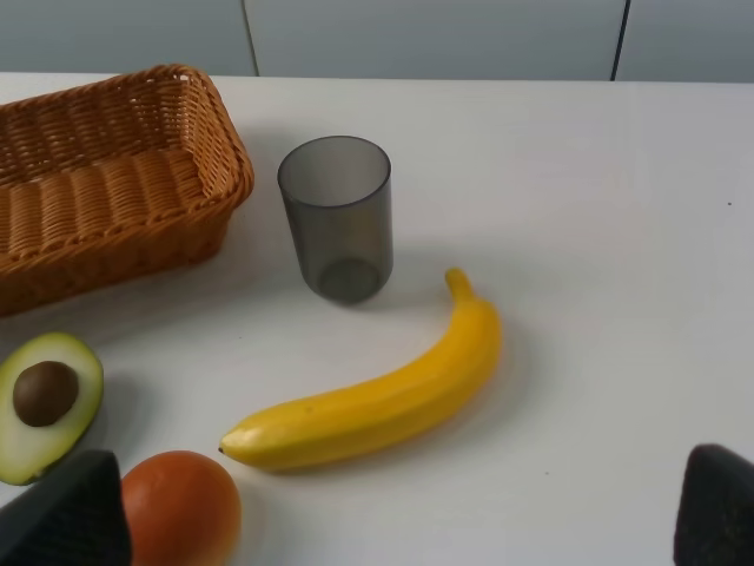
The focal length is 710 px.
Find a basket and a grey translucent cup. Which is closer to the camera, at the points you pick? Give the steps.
Basket: at (119, 254), depth ≈ 46.9 cm
Grey translucent cup: at (337, 217), depth ≈ 41.5 cm
Compare the depths: 41.5 < 46.9
Answer: grey translucent cup
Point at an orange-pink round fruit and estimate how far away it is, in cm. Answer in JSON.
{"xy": [178, 509], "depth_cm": 34.4}
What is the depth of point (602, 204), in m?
0.540
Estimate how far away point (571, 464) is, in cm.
40.1
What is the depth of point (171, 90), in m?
0.585
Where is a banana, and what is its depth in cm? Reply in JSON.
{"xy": [377, 400], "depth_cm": 39.7}
